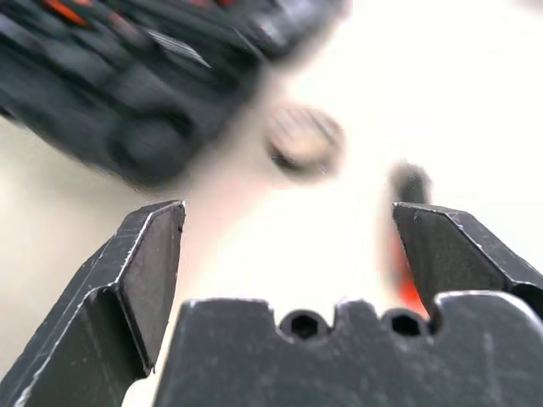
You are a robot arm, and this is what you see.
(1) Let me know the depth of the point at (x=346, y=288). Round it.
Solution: 8 in, roughly.
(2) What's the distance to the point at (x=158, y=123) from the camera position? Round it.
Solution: Roughly 9 in.
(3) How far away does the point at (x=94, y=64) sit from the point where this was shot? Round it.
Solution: It's about 10 in away.
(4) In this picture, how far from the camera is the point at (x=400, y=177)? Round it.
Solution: I'd estimate 10 in.
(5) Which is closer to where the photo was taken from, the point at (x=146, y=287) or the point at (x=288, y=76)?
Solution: The point at (x=146, y=287) is nearer the lens.
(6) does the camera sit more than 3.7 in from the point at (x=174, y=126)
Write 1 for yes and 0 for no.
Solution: 1
